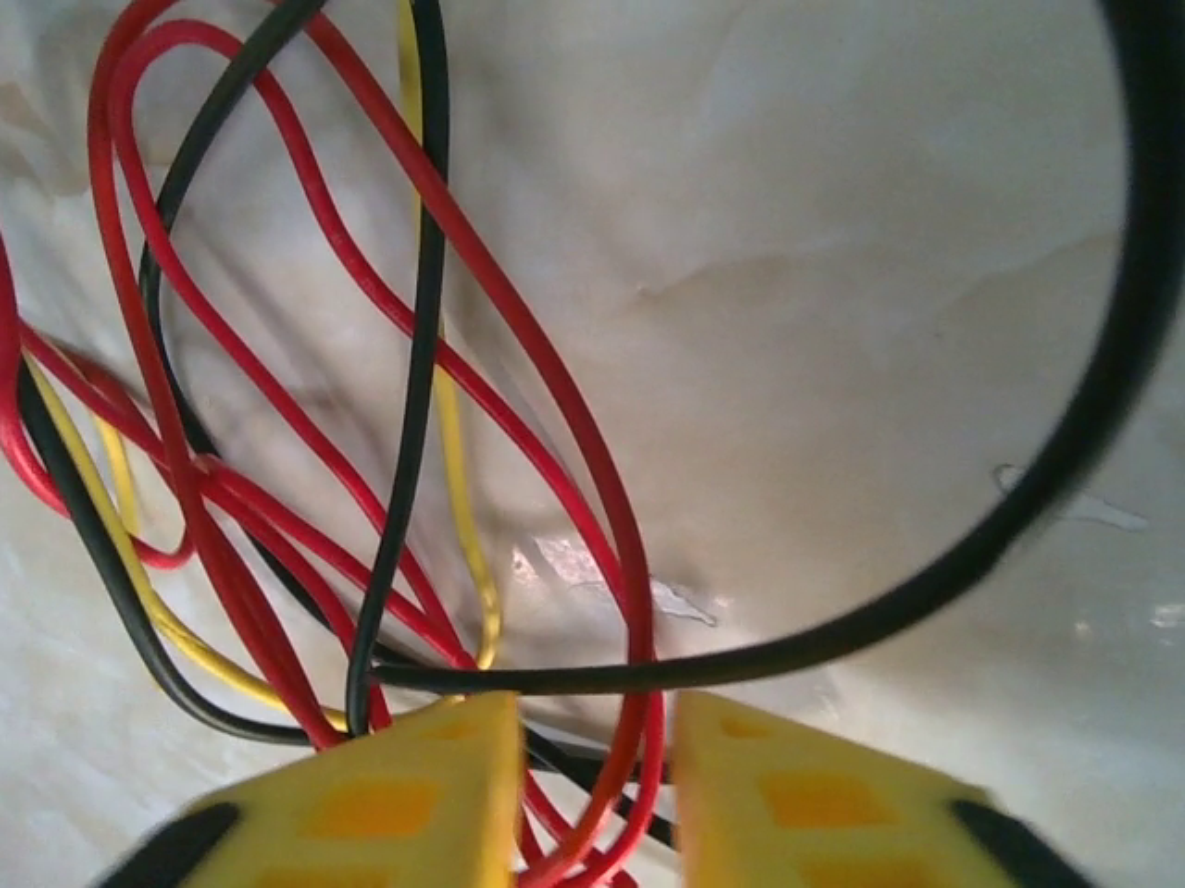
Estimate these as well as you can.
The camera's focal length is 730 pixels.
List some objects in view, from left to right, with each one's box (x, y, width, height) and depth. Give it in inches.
1. red wire: [89, 0, 574, 886], 4.4 in
2. yellow wire: [93, 414, 46, 122], 5.7 in
3. black cable: [139, 0, 533, 845], 5.3 in
4. black cable: [344, 0, 106, 736], 4.0 in
5. yellow wire: [398, 0, 104, 670], 4.4 in

